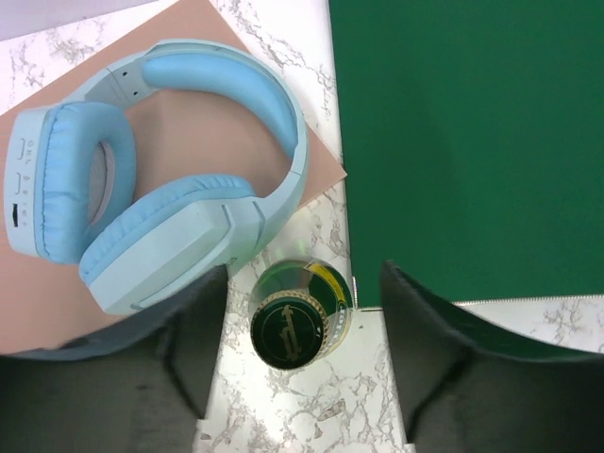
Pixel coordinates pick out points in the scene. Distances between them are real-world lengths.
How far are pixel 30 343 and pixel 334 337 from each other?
0.254m

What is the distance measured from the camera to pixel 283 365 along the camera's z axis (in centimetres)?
12.7

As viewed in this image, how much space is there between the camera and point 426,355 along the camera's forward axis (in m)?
0.093

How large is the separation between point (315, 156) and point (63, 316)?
0.786 feet

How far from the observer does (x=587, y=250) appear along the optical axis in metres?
0.262

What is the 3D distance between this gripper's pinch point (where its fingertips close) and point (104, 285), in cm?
13.4

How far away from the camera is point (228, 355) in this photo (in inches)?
12.11

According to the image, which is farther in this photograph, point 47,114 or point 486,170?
point 486,170

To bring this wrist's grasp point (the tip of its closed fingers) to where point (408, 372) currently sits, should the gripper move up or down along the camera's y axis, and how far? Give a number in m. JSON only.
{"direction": "down", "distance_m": 0.024}

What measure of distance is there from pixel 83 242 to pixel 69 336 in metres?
0.102

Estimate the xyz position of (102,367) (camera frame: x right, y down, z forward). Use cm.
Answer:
(-3.3, 2.3, 5.9)

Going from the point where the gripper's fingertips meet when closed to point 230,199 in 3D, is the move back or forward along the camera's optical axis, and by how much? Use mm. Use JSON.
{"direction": "forward", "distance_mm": 75}

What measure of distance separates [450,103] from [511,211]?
0.099 meters

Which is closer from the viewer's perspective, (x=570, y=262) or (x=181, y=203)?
(x=181, y=203)

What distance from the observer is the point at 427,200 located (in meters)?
0.296

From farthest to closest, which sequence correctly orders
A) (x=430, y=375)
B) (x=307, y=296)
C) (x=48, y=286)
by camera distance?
(x=48, y=286) > (x=307, y=296) > (x=430, y=375)

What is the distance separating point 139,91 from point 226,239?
181mm

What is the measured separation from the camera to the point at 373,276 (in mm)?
300

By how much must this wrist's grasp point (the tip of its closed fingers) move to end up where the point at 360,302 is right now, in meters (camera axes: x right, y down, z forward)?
(0.044, 0.042, 0.150)

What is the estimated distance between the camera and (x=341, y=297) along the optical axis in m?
0.198

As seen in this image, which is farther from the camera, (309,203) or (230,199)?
(309,203)

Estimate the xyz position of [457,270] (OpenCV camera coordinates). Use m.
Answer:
(0.116, 0.033, 0.285)

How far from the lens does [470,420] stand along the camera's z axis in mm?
69

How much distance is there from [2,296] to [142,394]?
12.37 inches

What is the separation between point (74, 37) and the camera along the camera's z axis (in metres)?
0.350

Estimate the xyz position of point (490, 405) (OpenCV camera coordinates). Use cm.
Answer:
(3.0, 3.0, 6.1)

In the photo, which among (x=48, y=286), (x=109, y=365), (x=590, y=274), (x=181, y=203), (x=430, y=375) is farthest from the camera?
(x=48, y=286)
